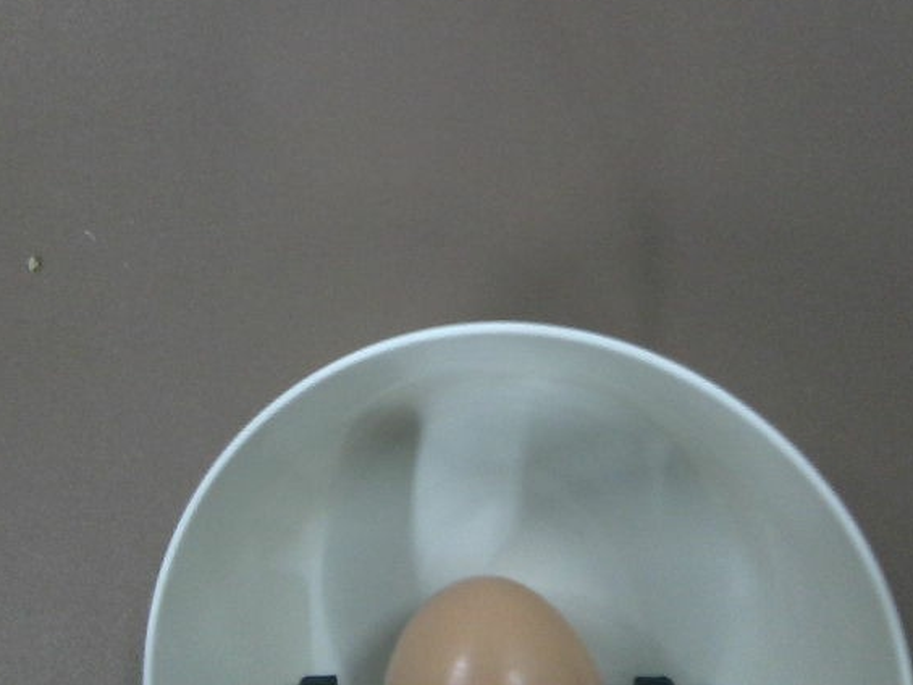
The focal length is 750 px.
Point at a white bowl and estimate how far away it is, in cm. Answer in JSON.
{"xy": [555, 459], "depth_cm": 16.0}
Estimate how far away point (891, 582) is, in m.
0.153
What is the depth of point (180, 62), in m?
0.177
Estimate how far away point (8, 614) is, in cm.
18.3
